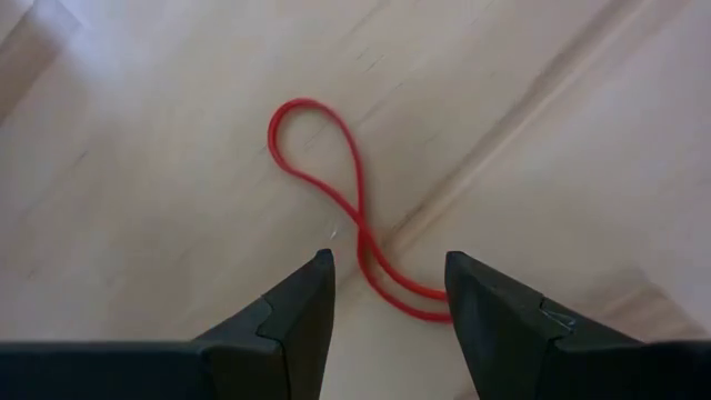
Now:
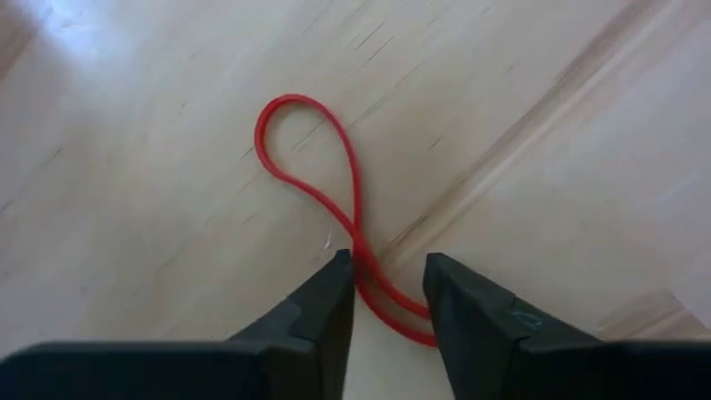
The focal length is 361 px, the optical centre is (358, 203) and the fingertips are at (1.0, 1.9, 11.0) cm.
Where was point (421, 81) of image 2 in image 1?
[415, 86]
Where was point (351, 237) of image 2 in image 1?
[357, 225]
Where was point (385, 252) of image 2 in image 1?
[387, 238]
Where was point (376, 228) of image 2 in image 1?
[378, 216]
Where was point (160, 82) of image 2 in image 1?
[178, 89]
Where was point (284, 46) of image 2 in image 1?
[293, 55]
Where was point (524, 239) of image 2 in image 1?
[510, 222]
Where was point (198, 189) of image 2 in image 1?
[215, 185]
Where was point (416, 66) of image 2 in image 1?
[410, 73]
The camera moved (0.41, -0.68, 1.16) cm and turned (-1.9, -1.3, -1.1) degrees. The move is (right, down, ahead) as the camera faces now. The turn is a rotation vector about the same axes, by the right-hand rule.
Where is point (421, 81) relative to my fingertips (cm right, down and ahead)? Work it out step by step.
In image 1: (415, 86)
Lens distortion: small
With the camera's turn undone = (415, 86) rotated by (1.9, 1.3, 1.1) degrees = (427, 73)
Shift in y = 73 - 81 = -8 px, too small to triangulate
Depth by eye: about 10.4 cm
Right of the camera = (x - centre x) * depth / focal length = (421 - 358) * 10.4 / 361 = 1.8 cm
Down from the camera = (y - centre y) * depth / focal length = (81 - 203) * 10.4 / 361 = -3.5 cm
From the fingertips = (right, down, depth) - fingertips = (1.8, -3.5, 10.4) - (1.0, 1.9, 11.0) = (0.8, -5.4, -0.6) cm
Between the fingers? no
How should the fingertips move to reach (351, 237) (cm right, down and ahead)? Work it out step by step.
In image 1: (357, 225)
Lens distortion: small
With the camera's turn undone = (357, 225) rotated by (1.9, 1.3, 1.1) degrees = (365, 213)
Shift in y = 213 - 237 = -24 px
Pixels from centre = 213 - 203 = 10 px
Depth = (focal length * move down - pixels from centre * move ahead) / shift = (361 * (-0.68) - 10 * 1.16) / (-24) = (-245.48 - 11.6) / (-24) = -257.08 / (-24) = 10.7 cm
Right of the camera = (x - centre x) * depth / focal length = (351 - 358) * 10.7 / 361 = -0.2 cm
Down from the camera = (y - centre y) * depth / focal length = (237 - 203) * 10.7 / 361 = 1.0 cm
From the fingertips = (right, down, depth) - fingertips = (-0.2, 1.0, 10.7) - (1.0, 1.9, 11.0) = (-1.2, -0.9, -0.3) cm
Between the fingers? yes
